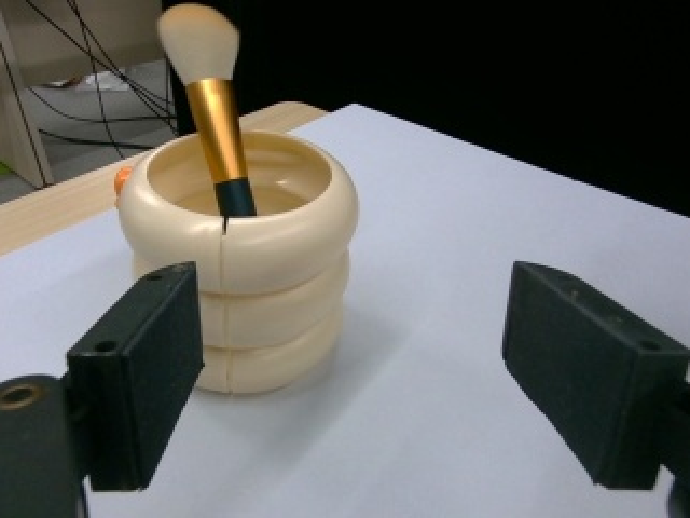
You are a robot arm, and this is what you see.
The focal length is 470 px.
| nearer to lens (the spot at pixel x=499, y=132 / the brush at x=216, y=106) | The brush at x=216, y=106 |
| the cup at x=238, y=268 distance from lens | 17.4 centimetres |
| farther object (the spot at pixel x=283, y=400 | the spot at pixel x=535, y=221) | The spot at pixel x=535, y=221 |
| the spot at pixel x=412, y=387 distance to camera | 24.6 centimetres |
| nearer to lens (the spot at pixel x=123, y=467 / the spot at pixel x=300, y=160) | The spot at pixel x=123, y=467 |
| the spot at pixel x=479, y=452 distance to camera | 22.1 centimetres |
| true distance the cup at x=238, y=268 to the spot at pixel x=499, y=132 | 76.5 centimetres |
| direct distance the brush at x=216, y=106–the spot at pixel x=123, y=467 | 17.5 centimetres |
